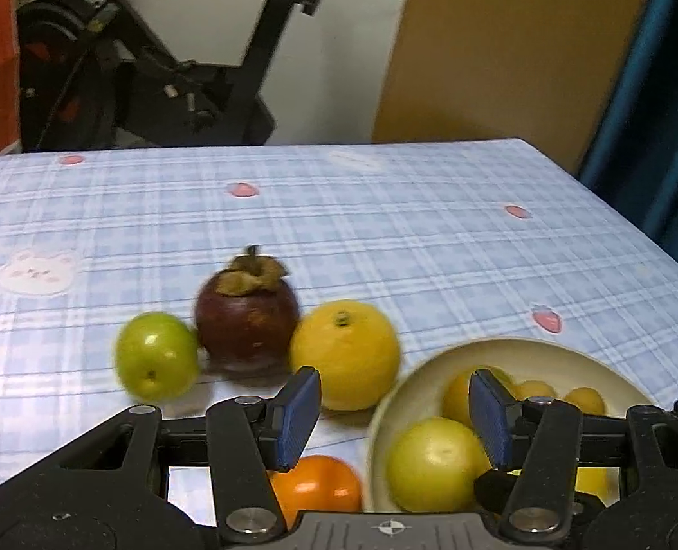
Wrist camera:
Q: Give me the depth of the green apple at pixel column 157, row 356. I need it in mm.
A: 201 millimeters.
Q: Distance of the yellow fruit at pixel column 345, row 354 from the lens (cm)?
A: 20.1 centimeters.
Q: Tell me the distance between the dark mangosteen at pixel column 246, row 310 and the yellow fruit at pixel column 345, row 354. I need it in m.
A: 0.051 meters.
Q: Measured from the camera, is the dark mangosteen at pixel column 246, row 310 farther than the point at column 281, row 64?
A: No.
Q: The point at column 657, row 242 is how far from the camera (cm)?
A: 51.4 centimeters.
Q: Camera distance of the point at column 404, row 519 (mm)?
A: 61 millimeters.
